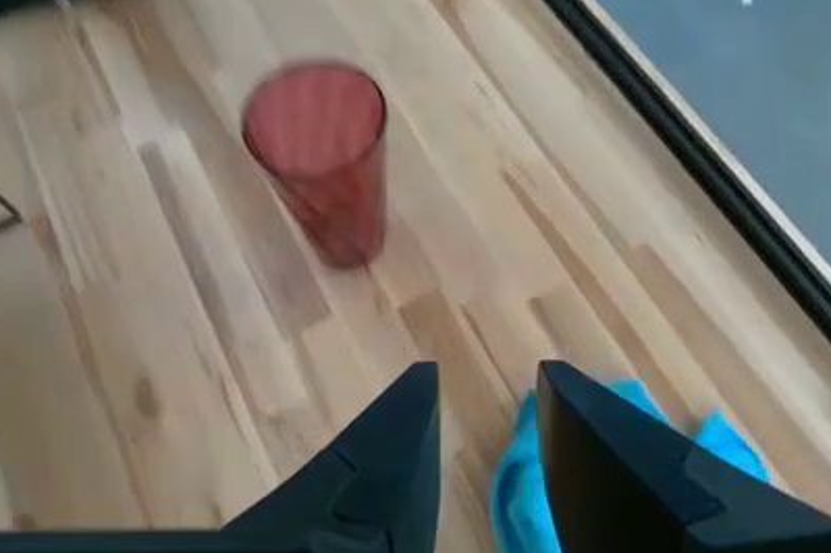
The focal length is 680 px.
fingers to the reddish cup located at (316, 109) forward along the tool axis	37 centimetres.
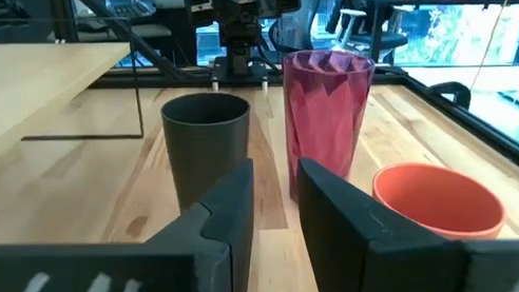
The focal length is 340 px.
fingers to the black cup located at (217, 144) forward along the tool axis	15 centimetres.
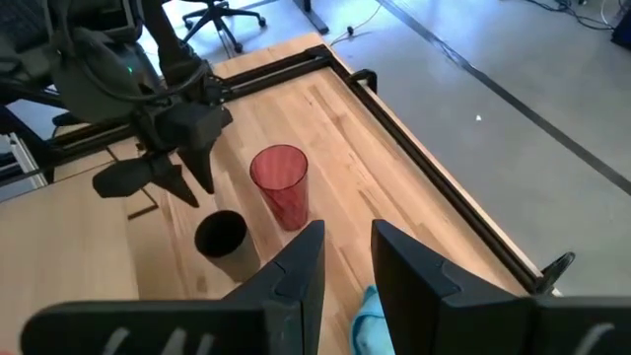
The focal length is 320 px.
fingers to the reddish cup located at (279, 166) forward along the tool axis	41 centimetres.
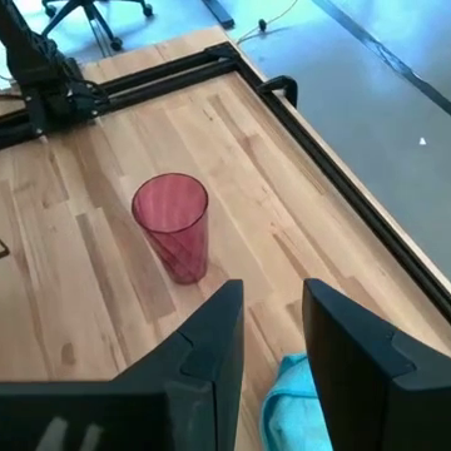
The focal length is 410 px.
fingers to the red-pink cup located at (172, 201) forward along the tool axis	40 centimetres.
